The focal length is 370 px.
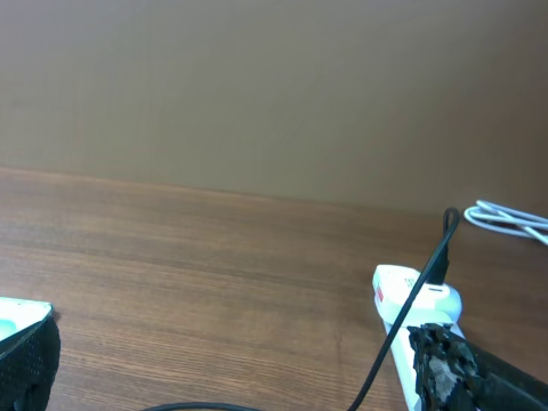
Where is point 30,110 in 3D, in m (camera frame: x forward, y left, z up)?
(0.589, 0.414, 0.162)

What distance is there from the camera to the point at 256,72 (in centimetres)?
55.6

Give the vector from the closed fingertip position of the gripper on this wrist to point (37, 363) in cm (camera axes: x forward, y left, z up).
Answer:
(-1.5, 4.5, -0.2)

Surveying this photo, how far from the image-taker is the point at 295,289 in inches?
16.44

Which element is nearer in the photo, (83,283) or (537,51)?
(83,283)

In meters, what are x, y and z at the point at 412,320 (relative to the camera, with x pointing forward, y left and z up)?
(0.339, -0.121, -0.101)

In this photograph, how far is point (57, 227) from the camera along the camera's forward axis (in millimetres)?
471

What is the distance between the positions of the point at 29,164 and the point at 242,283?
49.1cm

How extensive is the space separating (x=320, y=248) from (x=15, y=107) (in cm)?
55.5

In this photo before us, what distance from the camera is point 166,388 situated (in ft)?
0.931

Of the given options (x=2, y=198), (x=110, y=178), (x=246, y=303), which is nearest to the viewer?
(x=246, y=303)

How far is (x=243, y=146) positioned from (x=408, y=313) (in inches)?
14.57

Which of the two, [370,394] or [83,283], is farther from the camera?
[83,283]

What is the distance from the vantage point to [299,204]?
0.622 m

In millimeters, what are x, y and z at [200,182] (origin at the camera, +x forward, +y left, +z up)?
(635, 129, 41)

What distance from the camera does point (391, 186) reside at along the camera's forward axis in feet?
2.064

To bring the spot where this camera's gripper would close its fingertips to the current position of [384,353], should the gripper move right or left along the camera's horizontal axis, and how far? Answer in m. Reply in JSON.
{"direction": "right", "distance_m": 0.108}

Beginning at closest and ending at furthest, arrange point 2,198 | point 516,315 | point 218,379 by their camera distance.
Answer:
1. point 218,379
2. point 516,315
3. point 2,198

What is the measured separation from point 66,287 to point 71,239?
0.099m

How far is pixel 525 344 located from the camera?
38.8 cm

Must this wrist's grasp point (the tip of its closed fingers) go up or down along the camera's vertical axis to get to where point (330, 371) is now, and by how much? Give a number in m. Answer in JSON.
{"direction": "down", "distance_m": 0.108}

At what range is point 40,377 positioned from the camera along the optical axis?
8.1cm

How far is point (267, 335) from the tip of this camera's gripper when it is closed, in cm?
27.1

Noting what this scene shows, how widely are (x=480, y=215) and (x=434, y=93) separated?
209 millimetres

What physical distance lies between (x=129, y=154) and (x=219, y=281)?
12.88 inches

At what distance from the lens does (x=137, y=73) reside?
0.560 meters
